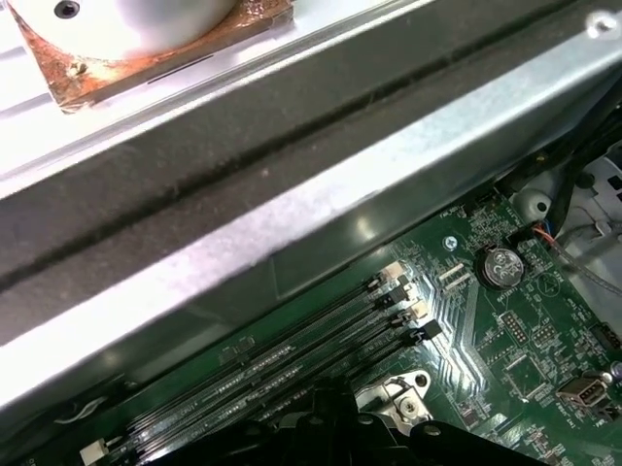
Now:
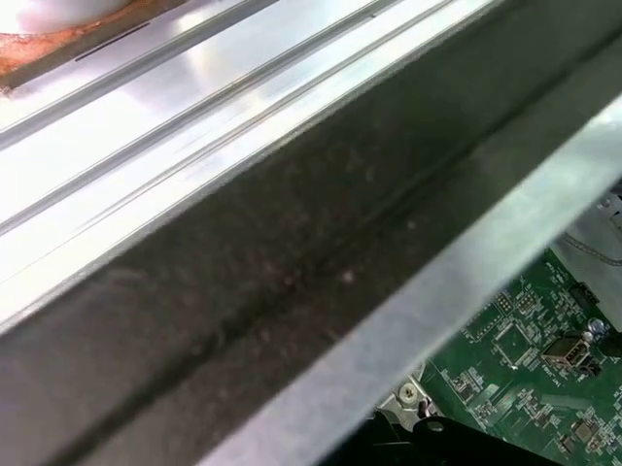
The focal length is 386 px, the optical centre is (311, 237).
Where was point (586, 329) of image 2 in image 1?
[606, 371]
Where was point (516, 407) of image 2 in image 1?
[524, 442]
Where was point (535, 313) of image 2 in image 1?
[551, 348]
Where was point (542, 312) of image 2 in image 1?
[560, 348]
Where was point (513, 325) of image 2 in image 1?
[527, 357]
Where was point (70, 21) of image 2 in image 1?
[150, 51]
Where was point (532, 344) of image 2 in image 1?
[546, 379]
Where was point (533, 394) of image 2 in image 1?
[543, 431]
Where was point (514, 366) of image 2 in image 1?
[525, 399]
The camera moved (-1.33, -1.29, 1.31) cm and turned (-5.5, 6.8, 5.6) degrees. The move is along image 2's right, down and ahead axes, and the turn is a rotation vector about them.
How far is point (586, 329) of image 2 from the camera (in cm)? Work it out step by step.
Match in image 1: (606, 371)
Lens distortion: small
Without the rotation = (606, 371) rotated by (5.5, -6.8, -5.6) degrees = (542, 298)
Parallax in x = 542 − 586 = -44 px
Pixels from centre = 542 − 311 = 231 px
Depth = (focal length × move right − pixels from centre × move ahead) / parallax = (386 × (-1.33) − 231 × 1.31) / (-44) = (-513.38 − 302.61) / (-44) = -815.99 / (-44) = 18.5 cm
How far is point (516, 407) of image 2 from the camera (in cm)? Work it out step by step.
Match in image 1: (524, 442)
Lens distortion: small
Without the rotation = (524, 442) rotated by (5.5, -6.8, -5.6) degrees = (476, 370)
Parallax in x = 476 − 516 = -40 px
Pixels from centre = 476 − 311 = 165 px
Depth = (focal length × move right − pixels from centre × move ahead) / parallax = (386 × (-1.33) − 165 × 1.31) / (-40) = (-513.38 − 216.15) / (-40) = -729.53 / (-40) = 18.2 cm
